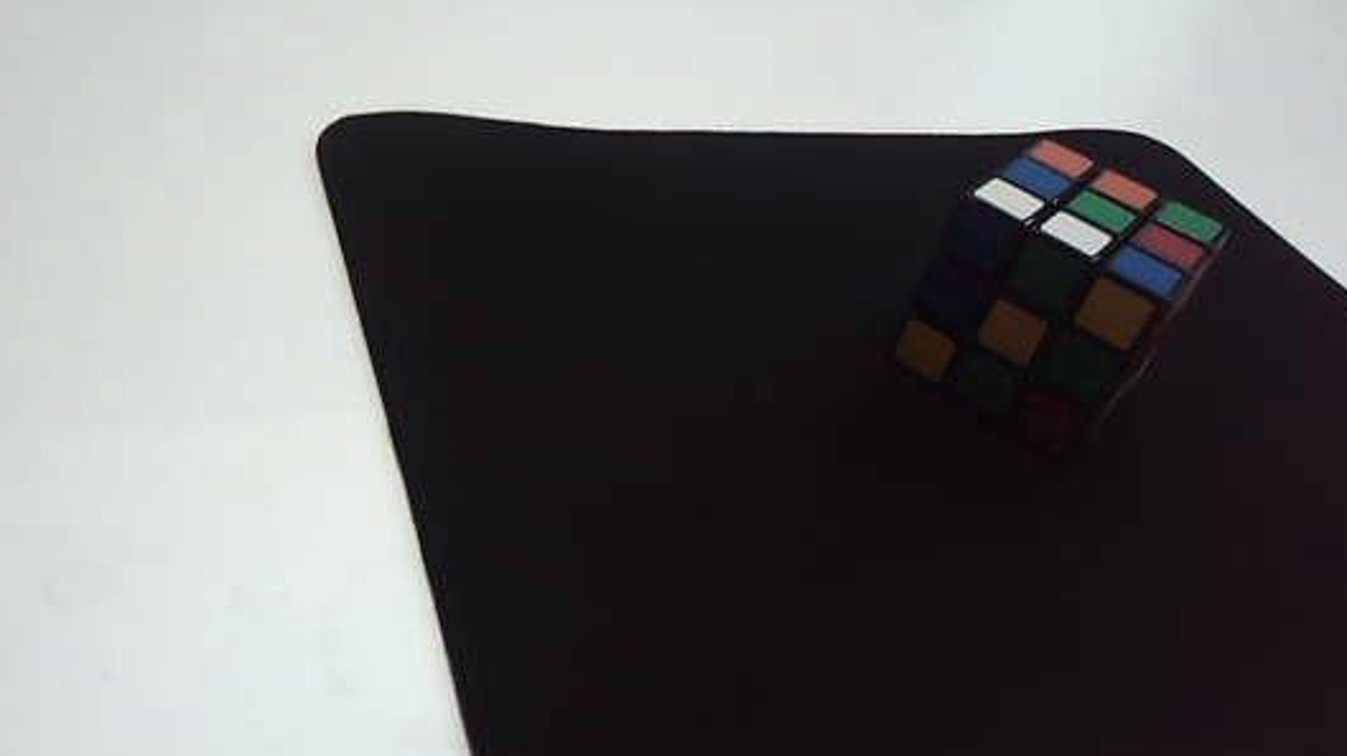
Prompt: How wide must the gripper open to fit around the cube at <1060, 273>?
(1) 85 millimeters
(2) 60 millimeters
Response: (2)

